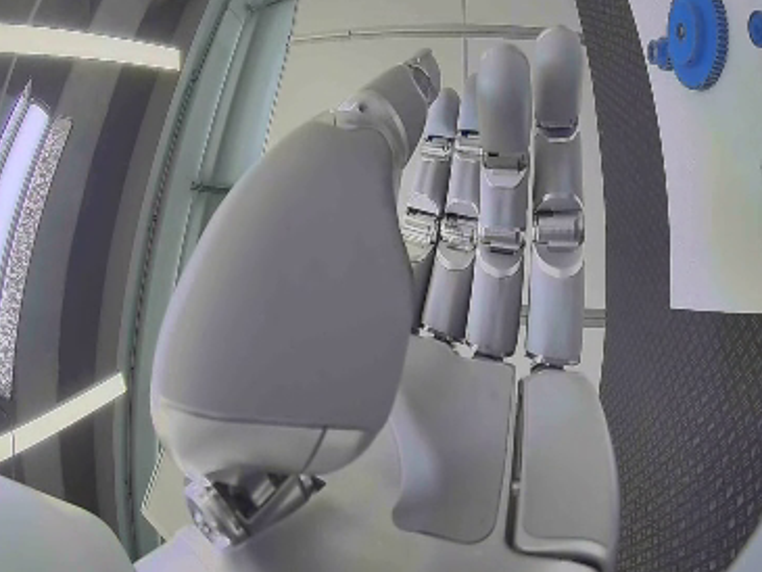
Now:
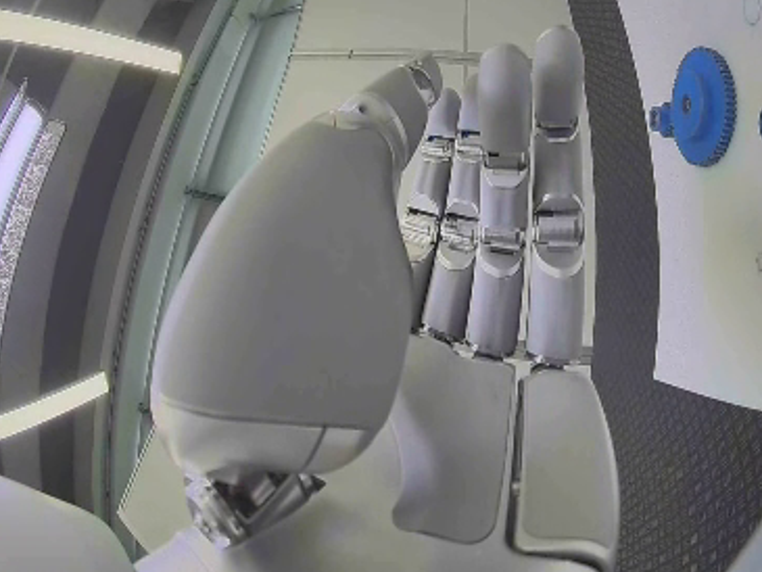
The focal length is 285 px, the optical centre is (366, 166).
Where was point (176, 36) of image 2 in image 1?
[173, 33]
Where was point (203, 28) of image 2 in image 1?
[200, 22]
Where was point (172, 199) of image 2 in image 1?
[179, 195]
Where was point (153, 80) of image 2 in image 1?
[153, 78]
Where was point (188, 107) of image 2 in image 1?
[190, 103]
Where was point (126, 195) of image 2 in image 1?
[133, 196]
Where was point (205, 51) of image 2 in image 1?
[203, 45]
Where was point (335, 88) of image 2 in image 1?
[335, 70]
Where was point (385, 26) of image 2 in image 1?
[382, 4]
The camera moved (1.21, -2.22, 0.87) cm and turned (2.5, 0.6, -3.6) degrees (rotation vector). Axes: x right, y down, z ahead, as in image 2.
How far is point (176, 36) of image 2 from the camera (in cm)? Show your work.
Match in image 1: (173, 33)
Lens distortion: too large to triangulate
Depth by eye ≈ 169.8 cm
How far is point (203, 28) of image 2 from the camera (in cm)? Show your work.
Match in image 1: (200, 22)
Lens distortion: too large to triangulate
Depth by eye ≈ 168.1 cm
